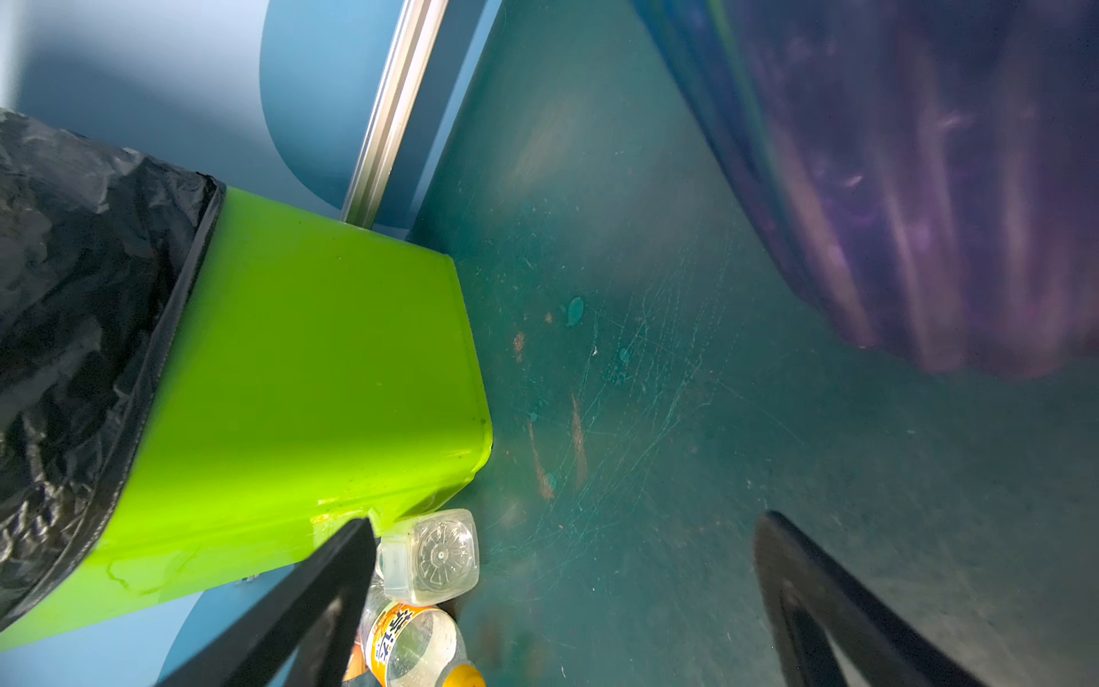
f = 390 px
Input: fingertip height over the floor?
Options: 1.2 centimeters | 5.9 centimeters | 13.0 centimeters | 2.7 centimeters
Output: 13.0 centimeters
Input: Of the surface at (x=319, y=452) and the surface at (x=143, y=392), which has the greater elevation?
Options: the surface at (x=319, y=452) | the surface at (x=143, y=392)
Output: the surface at (x=143, y=392)
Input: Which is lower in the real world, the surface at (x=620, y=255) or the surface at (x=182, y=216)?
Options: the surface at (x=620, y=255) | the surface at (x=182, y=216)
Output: the surface at (x=620, y=255)
